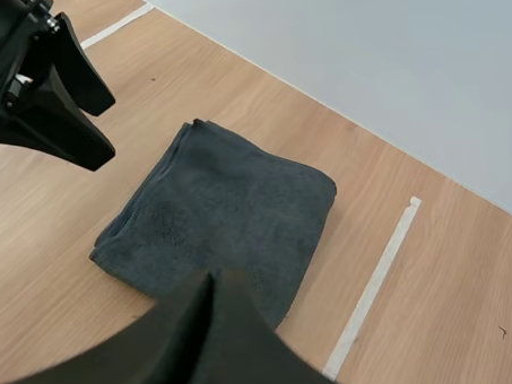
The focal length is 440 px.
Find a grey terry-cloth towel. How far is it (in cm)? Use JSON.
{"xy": [222, 203], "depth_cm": 43.1}
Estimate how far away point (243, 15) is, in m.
0.55
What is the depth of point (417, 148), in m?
0.53
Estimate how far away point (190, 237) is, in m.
0.40
